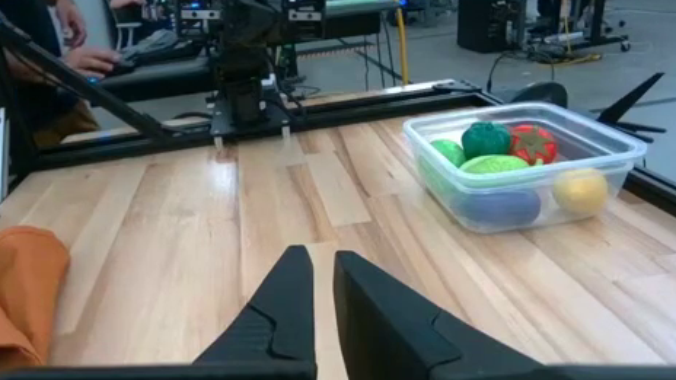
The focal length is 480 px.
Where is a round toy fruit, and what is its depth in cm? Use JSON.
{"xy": [485, 139], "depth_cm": 48.8}
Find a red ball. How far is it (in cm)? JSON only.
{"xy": [533, 147], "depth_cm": 49.1}
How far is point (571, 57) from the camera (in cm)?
381.7
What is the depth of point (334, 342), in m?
0.092
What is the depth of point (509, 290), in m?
0.362
